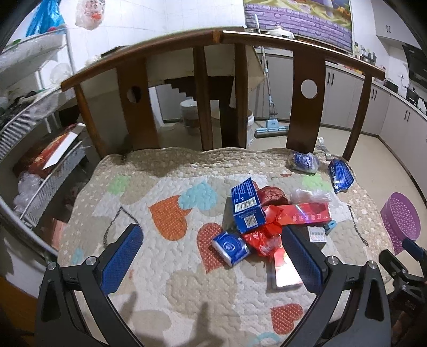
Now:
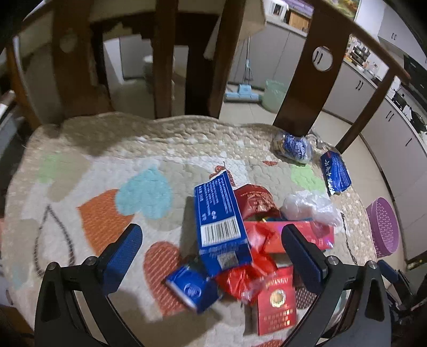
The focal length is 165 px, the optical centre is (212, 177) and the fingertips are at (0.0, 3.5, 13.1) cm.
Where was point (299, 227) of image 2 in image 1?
[301, 207]
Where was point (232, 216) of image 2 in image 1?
[252, 197]
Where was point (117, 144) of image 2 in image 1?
[176, 168]
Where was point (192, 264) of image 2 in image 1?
[230, 231]
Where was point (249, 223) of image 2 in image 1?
[266, 206]
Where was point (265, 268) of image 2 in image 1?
[277, 231]
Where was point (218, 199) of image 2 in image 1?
[245, 191]
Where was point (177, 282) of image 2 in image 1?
[219, 241]
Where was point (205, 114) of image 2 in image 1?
[236, 146]
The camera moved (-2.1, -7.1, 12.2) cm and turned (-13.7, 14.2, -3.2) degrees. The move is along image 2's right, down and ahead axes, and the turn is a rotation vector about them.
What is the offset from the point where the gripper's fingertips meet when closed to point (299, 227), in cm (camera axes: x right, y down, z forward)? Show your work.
Match in image 1: (301, 207)
Lens distortion: large, but it mostly cancels out here
With the camera's turn undone = (301, 207) rotated by (13.7, -14.2, 3.2) degrees = (252, 169)
Parallax in y = 169 − 227 = -58 px
Pixels from centre = 169 − 177 = -8 px
Depth = (focal length × move down − pixels from centre × move ahead) / parallax = (165 × (-7.1) − (-8) × 12.2) / (-58) = (-1171.5 − (-97.6)) / (-58) = -1073.9 / (-58) = 18.5 cm
Right of the camera ≈ 11.4 cm
Down from the camera ≈ 6.5 cm
Offset = (right, down, depth) − fingertips = (11.4, 6.5, 18.5) − (0.0, 3.5, 13.1) = (11.4, 3.0, 5.4) cm
Would the fingertips close on that exact spot? no
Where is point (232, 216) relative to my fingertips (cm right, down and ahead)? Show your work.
Match in image 1: (252, 197)
Lens distortion: small
With the camera's turn undone = (252, 197) rotated by (13.7, -14.2, 3.2) degrees = (210, 158)
Parallax in y = 158 − 216 = -58 px
Pixels from centre = 158 − 177 = -19 px
Depth = (focal length × move down − pixels from centre × move ahead) / parallax = (165 × (-7.1) − (-19) × 12.2) / (-58) = (-1171.5 − (-231.8)) / (-58) = -939.7 / (-58) = 16.2 cm
Right of the camera = (x − centre x) × depth / focal length = (232 − 212) × 16.2 / 165 = 2.0 cm
Down from the camera = (y − centre y) × depth / focal length = (216 − 177) × 16.2 / 165 = 3.8 cm
Offset = (right, down, depth) − fingertips = (2.0, 3.8, 16.2) − (0.0, 3.5, 13.1) = (2.0, 0.3, 3.1) cm
Would the fingertips close on that exact spot? no
